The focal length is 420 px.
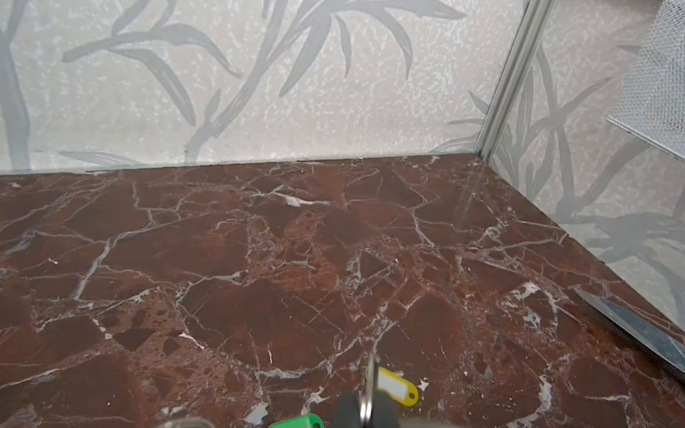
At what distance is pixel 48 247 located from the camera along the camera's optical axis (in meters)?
0.462

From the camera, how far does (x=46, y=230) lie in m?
0.479

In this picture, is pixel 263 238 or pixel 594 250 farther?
pixel 594 250

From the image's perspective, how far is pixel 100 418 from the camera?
0.347 meters

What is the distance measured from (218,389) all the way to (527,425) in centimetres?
28.6

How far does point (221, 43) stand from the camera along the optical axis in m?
0.590

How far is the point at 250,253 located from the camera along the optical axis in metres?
0.514

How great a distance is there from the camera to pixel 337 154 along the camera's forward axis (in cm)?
77.7

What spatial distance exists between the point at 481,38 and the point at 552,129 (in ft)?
0.699

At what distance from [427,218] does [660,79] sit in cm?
37.8

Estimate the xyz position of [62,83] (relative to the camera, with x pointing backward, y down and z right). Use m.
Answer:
(-0.540, -0.154, -0.348)

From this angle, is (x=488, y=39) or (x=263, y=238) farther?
(x=488, y=39)

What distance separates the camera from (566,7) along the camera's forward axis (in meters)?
0.725

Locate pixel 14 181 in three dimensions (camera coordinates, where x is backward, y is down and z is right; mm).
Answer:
(-527, -38, -388)

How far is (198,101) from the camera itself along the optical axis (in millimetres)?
622

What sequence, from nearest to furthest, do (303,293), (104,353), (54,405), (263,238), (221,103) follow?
1. (54,405)
2. (104,353)
3. (303,293)
4. (263,238)
5. (221,103)

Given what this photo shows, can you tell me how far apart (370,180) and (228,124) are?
0.238m
